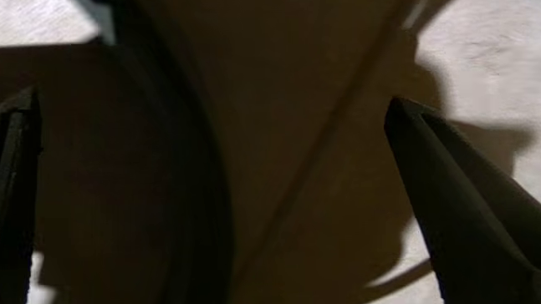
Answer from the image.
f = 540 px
- Depth to the spot at (489, 144), please.
- about 7.0 inches
- Depth to the spot at (161, 272), please.
- about 6.8 inches
- Depth to the spot at (215, 258), please.
- about 6.6 inches
